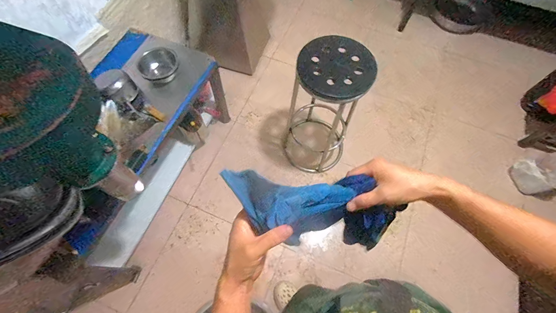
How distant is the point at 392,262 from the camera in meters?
1.384

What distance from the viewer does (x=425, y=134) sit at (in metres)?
1.768

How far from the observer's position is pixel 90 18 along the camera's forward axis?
1.177 m

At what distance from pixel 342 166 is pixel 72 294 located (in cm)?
145.4

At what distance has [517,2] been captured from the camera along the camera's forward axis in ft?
5.414

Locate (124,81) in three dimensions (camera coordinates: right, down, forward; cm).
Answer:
(-64.0, -31.4, 112.0)

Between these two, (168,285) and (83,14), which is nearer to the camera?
(83,14)

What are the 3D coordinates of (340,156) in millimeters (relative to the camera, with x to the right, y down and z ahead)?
(373, 1, 1597)

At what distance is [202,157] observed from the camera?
1.568 m

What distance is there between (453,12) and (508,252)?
6.854 feet

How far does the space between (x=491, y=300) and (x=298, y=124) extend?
1266 millimetres

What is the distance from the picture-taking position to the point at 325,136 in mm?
1659

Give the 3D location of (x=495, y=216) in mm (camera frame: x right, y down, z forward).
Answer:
(312, 86, 384)

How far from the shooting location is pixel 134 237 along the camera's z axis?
1.320m

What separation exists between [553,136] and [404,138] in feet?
2.378

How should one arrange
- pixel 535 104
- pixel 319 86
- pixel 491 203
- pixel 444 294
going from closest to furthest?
pixel 491 203
pixel 319 86
pixel 444 294
pixel 535 104

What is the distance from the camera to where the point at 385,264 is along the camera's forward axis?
139.2 cm

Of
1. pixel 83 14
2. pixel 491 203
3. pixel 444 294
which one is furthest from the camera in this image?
pixel 444 294

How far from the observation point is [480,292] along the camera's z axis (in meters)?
1.236

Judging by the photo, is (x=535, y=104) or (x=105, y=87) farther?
(x=535, y=104)

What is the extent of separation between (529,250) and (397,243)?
1096mm

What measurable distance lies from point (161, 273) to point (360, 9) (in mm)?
2301

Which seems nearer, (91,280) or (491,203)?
(491,203)
